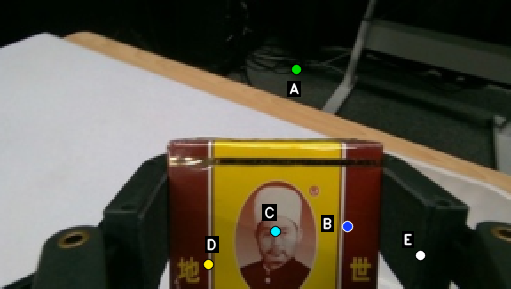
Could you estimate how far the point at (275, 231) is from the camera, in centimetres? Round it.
7
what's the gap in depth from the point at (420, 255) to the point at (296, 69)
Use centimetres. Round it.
175
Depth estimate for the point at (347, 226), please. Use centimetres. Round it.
7
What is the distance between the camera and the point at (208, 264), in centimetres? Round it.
7
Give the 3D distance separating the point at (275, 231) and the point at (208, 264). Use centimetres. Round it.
2
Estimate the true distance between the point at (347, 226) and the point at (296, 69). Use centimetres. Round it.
181
